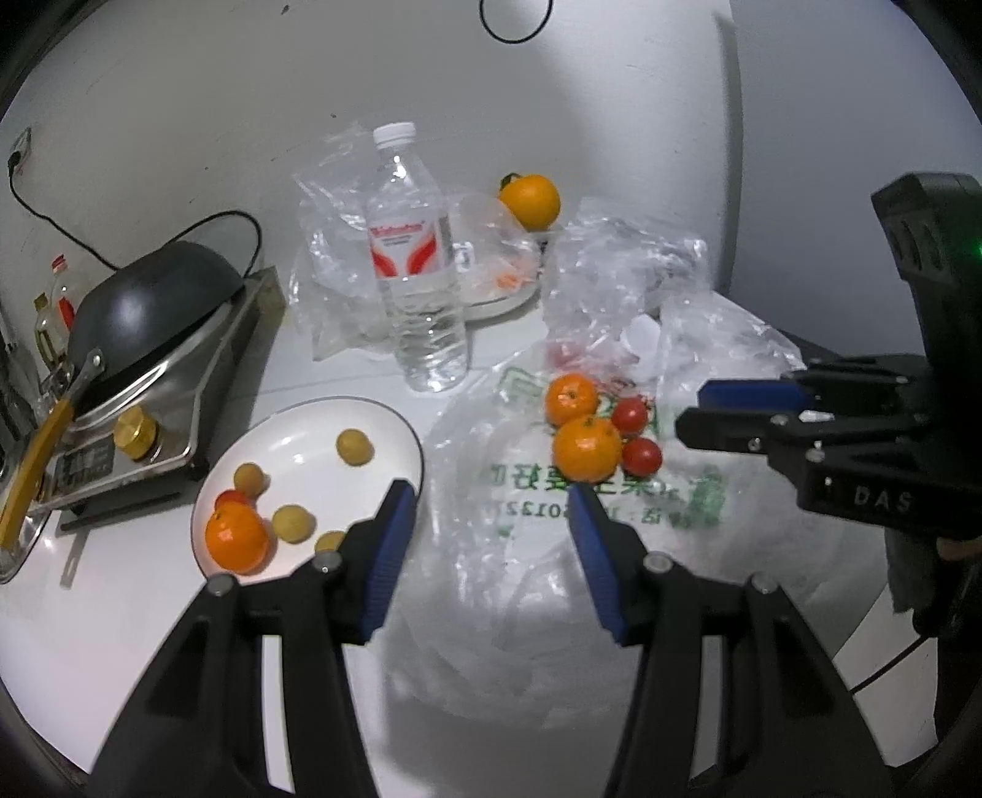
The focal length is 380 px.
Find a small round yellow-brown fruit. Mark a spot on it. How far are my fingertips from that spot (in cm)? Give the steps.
Where the fingertips would meet: pixel (487, 494), depth ≈ 13.1 cm
Small round yellow-brown fruit: pixel (356, 450), depth ≈ 25.1 cm
Ahead = object depth - fingertip depth = 25.1 - 13.1 = 12.0 cm
Right of the fingertips ≈ -9.2 cm
Down from the fingertips ≈ 0.3 cm
Total distance = sqrt(ahead^2 + right^2 + down^2) = sqrt(12.0^2 + (-9.2)^2 + 0.3^2) = 15.1 cm
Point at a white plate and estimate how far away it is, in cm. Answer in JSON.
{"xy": [291, 444], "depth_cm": 27.2}
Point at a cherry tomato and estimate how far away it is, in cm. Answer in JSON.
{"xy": [642, 455], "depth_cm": 22.4}
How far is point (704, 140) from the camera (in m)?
0.591
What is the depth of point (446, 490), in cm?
19.1
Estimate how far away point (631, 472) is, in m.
0.230
